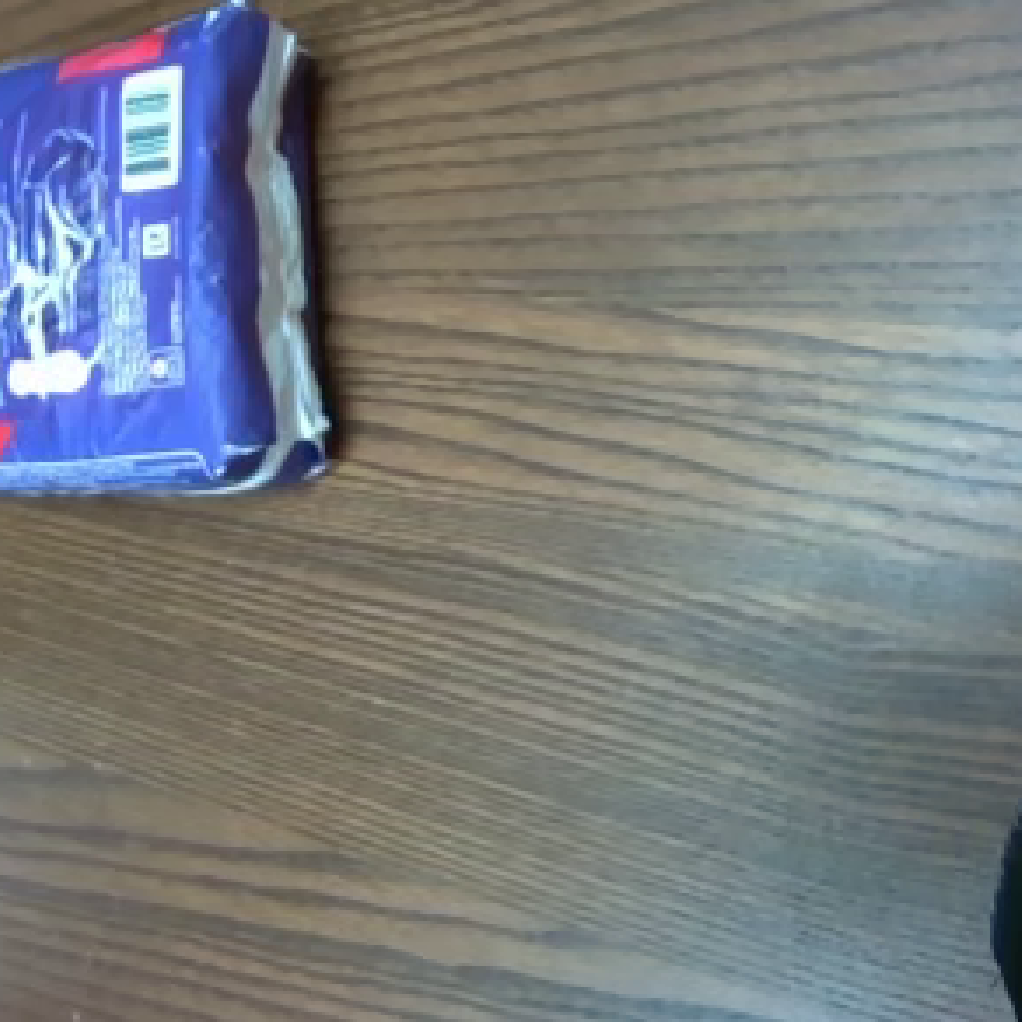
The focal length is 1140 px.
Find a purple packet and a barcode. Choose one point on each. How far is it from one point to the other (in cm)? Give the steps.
Purple packet: pixel (113, 162), depth ≈ 30.7 cm
Barcode: pixel (152, 89), depth ≈ 30.4 cm
Offset across the image ≈ 2.2 cm
Depth offset = 30.7 - 30.4 = 0.3 cm
Straight-line distance = sqrt(offset across the image^2 + depth offset^2) = sqrt(2.2^2 + 0.3^2) = 2.2 cm
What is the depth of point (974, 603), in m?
0.26
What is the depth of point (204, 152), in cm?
29.6
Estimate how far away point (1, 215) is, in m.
0.33
